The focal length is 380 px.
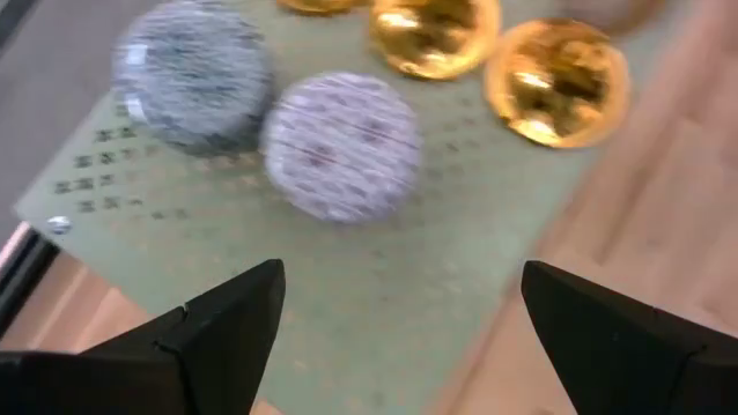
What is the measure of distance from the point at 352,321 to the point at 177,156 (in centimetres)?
11.6

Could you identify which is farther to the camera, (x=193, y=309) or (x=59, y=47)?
(x=59, y=47)

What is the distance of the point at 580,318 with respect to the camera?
0.268ft

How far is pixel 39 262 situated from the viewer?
302 mm

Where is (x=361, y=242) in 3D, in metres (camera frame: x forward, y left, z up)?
(0.179, 0.004, -0.017)

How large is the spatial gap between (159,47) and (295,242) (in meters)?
0.10

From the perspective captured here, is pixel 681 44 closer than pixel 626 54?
No

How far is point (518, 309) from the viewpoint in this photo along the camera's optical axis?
12.26 inches

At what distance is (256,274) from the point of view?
94 mm

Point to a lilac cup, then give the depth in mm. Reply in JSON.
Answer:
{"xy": [340, 145], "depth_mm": 145}

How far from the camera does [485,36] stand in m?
0.18

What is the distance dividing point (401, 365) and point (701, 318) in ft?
0.99

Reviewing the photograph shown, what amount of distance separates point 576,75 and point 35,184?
0.27m

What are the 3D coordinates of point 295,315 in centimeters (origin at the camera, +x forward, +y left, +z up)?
(17.6, 3.5, -5.1)

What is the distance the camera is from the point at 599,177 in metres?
0.32

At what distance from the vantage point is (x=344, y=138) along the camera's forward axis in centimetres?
14.5

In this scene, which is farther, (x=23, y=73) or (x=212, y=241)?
(x=23, y=73)

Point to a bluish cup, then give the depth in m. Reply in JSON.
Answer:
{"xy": [189, 84], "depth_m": 0.145}

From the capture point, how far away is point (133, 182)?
7.12 inches
